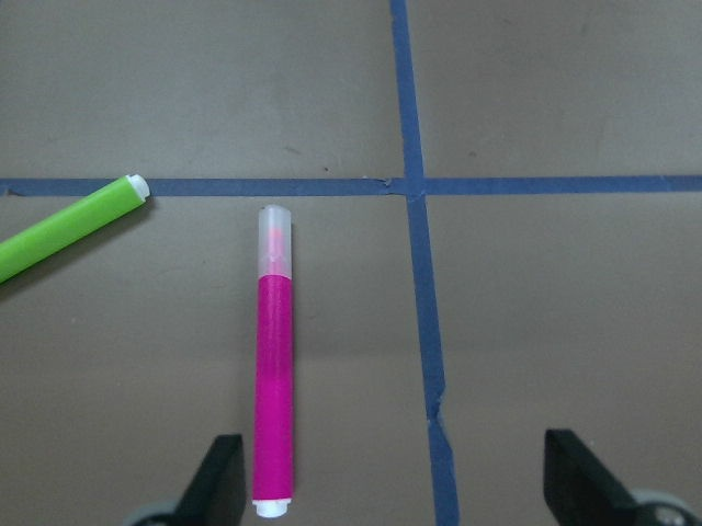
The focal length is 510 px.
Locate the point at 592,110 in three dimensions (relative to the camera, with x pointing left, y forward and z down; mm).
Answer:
(-137, 290, -88)

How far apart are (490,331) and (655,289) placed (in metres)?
0.087

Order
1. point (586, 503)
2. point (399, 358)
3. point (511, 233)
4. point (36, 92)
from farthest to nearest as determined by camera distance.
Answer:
point (36, 92) > point (511, 233) > point (399, 358) > point (586, 503)

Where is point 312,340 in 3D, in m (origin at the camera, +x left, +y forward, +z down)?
(0.019, 0.236, 0.035)

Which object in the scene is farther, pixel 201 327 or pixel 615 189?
pixel 615 189

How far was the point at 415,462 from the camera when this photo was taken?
21.8 centimetres

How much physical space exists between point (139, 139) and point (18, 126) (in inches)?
2.60

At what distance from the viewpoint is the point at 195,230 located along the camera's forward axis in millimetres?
254

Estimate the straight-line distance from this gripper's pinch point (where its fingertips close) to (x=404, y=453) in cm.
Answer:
6.4

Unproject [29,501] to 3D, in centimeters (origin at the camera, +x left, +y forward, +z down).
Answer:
(13.2, 20.7, 9.7)

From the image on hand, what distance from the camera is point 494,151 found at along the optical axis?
0.910 feet

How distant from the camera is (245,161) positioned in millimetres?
269

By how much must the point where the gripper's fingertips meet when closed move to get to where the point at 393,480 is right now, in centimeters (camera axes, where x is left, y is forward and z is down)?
(-0.5, 5.5, 3.3)

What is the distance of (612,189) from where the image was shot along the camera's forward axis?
27.2cm

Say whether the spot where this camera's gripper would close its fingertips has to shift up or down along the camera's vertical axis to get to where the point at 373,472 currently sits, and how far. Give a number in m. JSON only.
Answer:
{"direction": "down", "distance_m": 0.031}

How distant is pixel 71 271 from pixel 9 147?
0.083 meters

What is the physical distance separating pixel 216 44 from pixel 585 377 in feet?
0.877

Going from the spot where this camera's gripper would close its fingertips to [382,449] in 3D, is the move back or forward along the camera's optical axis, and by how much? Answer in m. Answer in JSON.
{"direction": "forward", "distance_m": 0.059}

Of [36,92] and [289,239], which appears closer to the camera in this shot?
[289,239]

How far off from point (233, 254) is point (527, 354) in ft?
0.485

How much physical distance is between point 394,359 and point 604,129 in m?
0.179

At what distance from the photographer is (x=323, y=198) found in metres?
0.263

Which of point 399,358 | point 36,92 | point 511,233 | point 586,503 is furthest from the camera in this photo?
point 36,92

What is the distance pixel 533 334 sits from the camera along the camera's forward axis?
241 millimetres

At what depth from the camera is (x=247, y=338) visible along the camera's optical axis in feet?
0.772

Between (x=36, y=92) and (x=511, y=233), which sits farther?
(x=36, y=92)

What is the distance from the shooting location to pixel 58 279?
0.792 feet
